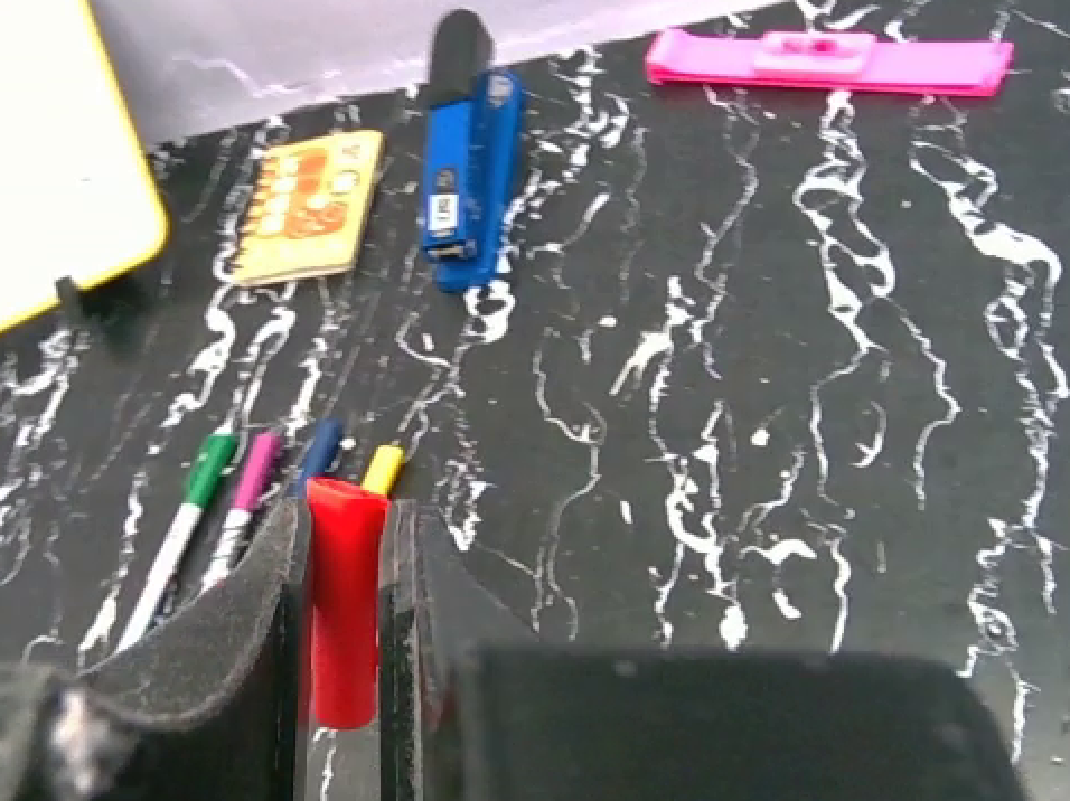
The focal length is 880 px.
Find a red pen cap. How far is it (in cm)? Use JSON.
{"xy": [348, 515], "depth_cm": 14.1}
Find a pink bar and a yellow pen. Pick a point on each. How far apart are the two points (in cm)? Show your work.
Pink bar: at (795, 61), depth ≈ 41.4 cm
Yellow pen: at (388, 459), depth ≈ 40.3 cm
Offset across the image ≈ 26.9 cm
Depth offset = 41.4 − 40.3 = 1.1 cm
Distance = √(offset across the image² + depth offset²) = √(26.9² + 1.1²) = 26.9 cm
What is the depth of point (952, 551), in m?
0.295
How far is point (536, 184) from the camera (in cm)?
46.5
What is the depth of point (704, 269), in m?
0.393
